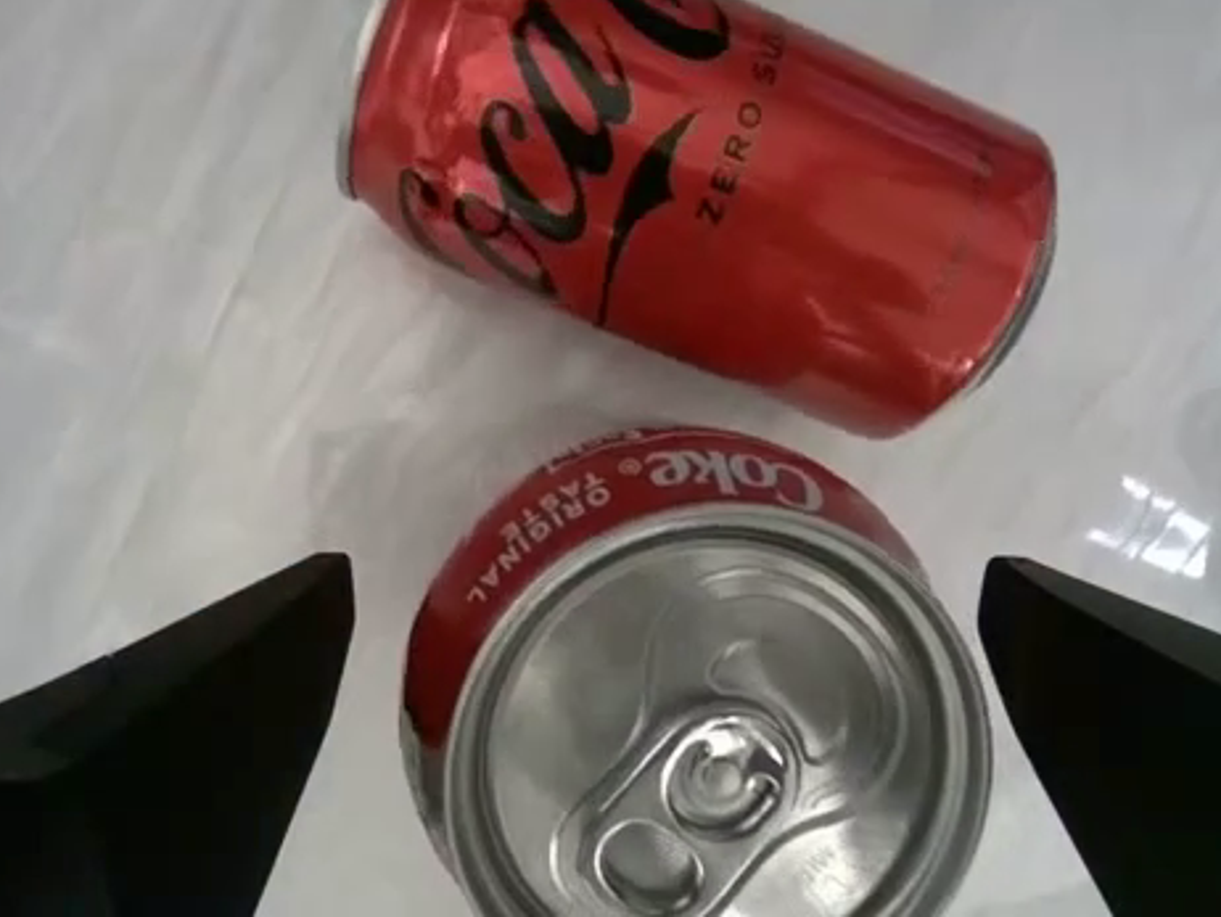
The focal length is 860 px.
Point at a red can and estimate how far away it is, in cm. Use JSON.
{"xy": [646, 154], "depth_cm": 13.2}
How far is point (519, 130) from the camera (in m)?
0.13
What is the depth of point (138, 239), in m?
0.19
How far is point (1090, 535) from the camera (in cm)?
21.1
